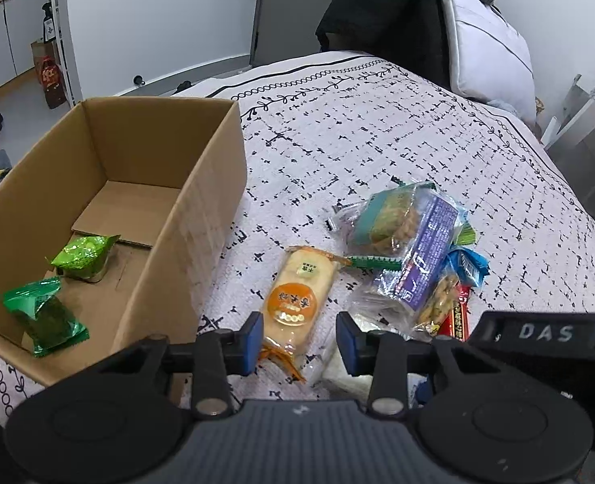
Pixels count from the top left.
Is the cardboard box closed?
No, the cardboard box is open.
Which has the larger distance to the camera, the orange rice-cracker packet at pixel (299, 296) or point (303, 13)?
point (303, 13)
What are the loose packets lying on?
A white cloth with a dark pattern.
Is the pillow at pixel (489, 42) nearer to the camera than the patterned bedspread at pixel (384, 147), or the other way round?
patterned bedspread
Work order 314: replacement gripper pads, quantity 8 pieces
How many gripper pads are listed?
8 pieces
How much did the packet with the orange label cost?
Can't tell from the photo.
